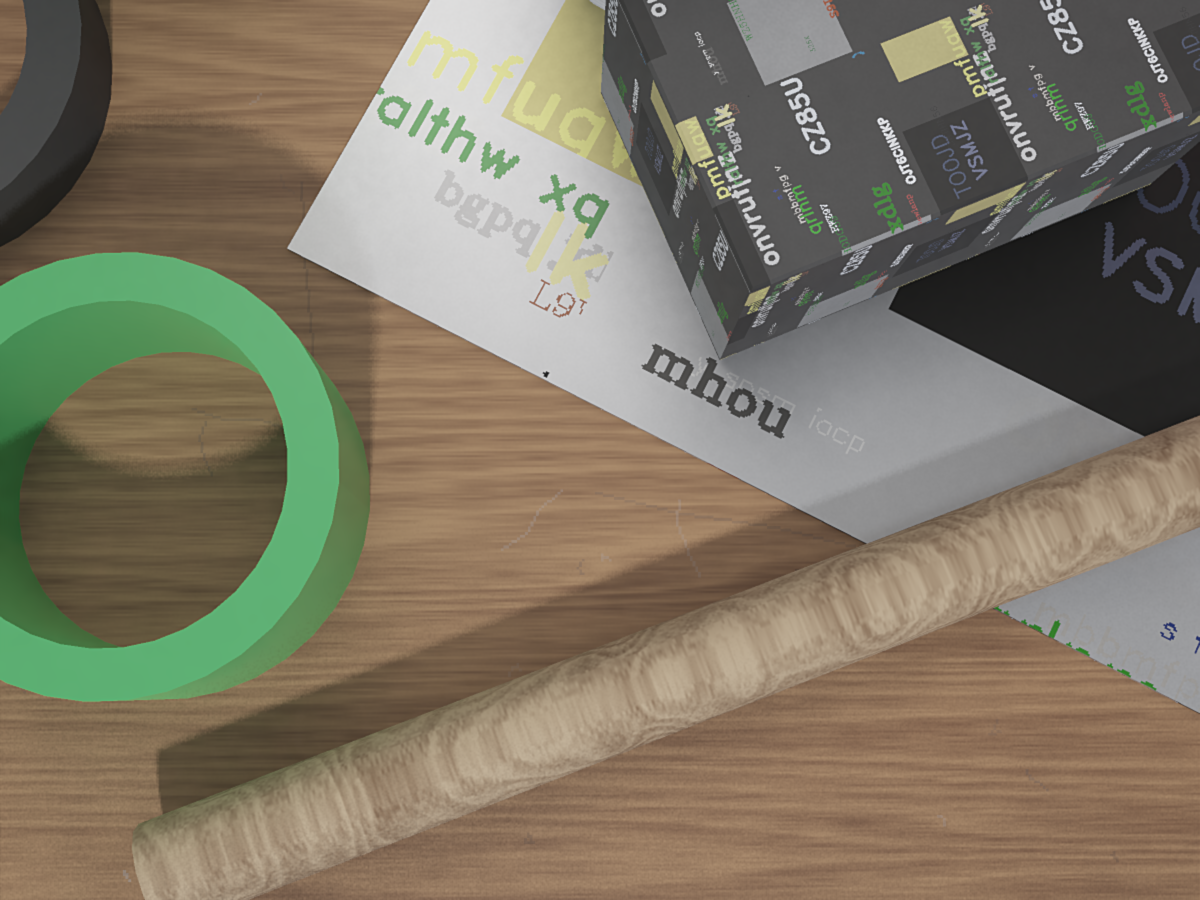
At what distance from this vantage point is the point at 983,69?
30.5cm

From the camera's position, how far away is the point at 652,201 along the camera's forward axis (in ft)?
1.180

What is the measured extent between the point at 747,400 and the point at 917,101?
8.8 centimetres

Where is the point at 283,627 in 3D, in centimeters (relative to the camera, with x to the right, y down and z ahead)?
(-6.9, 3.9, 30.9)

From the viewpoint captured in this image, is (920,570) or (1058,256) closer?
(920,570)

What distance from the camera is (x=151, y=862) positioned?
0.311m

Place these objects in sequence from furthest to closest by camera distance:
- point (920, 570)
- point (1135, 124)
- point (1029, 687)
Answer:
point (1029, 687)
point (920, 570)
point (1135, 124)

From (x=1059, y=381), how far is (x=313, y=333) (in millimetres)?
191

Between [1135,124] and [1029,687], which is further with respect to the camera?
[1029,687]

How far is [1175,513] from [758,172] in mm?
129

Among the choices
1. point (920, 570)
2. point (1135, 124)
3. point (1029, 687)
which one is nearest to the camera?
point (1135, 124)

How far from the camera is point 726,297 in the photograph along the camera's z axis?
1.052ft

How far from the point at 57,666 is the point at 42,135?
0.431 ft

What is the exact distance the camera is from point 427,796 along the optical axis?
1.034 ft

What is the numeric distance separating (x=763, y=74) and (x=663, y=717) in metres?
0.144

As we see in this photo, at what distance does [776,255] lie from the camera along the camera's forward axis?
0.297 meters

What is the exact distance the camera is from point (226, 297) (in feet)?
1.019

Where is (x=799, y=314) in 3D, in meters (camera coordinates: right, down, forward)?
(0.049, -0.033, 0.342)

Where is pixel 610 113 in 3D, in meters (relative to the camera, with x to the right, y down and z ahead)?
(0.003, -0.088, 0.367)

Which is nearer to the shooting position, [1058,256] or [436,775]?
[436,775]

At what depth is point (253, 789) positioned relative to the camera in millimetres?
319

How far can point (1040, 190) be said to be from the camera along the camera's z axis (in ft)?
1.042

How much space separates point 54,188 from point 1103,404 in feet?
0.892
